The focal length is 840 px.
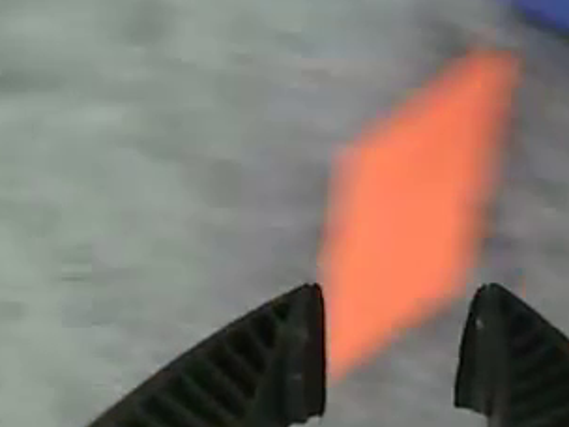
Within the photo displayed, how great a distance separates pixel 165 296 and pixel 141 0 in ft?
0.197

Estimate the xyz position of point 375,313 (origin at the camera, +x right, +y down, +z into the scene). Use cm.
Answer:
(1.8, 2.0, 17.2)

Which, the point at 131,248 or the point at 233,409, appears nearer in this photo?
the point at 233,409

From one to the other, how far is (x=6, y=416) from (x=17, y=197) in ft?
0.161

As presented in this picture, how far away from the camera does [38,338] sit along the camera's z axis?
0.608ft

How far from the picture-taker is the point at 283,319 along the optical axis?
12.2 cm

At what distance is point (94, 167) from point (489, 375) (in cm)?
9.5

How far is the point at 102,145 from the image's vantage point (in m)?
0.172

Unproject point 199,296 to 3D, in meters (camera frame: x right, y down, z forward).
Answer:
(-0.018, 0.017, 0.180)

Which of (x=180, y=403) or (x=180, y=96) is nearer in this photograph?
(x=180, y=403)

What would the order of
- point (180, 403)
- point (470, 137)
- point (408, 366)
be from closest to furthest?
point (180, 403), point (470, 137), point (408, 366)

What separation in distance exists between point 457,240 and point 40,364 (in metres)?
0.092

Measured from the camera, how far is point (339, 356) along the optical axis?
0.575 feet

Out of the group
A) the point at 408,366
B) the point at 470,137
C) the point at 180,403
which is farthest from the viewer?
the point at 408,366

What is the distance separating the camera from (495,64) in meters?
0.155

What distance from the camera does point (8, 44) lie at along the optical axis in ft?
0.552

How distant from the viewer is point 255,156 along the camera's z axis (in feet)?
0.559

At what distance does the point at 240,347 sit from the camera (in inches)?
4.57

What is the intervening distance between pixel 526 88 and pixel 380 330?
0.057m

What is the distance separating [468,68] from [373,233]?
0.037m

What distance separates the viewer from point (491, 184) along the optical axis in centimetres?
17.0

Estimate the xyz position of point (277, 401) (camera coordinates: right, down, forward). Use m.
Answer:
(-0.001, 0.025, 0.113)

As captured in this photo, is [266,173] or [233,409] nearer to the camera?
[233,409]
